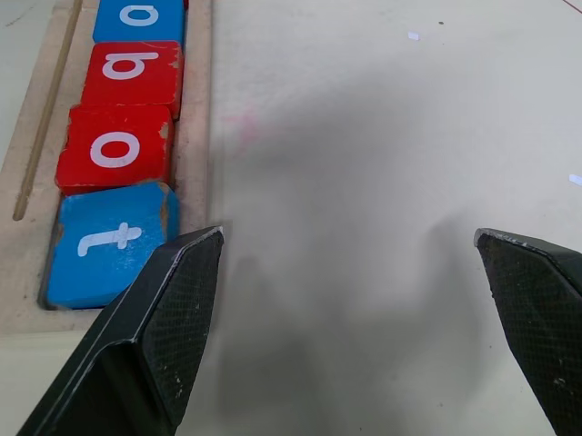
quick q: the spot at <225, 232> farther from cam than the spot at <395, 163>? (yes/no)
No
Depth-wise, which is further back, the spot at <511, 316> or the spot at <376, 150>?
Looks like the spot at <376, 150>.
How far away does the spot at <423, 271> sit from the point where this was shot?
The spot at <423, 271> sits about 11.5 centimeters away.
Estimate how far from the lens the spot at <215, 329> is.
That's 10.0 centimeters.
